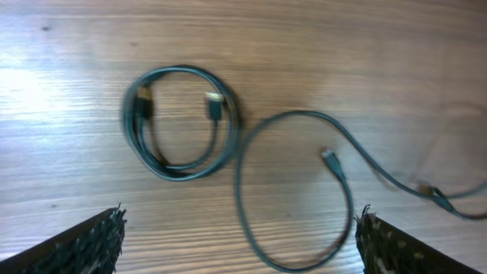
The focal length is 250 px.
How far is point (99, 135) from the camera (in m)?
0.258
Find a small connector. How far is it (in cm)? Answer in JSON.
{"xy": [215, 99], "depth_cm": 27.3}
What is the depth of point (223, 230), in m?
0.287
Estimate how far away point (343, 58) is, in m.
0.306
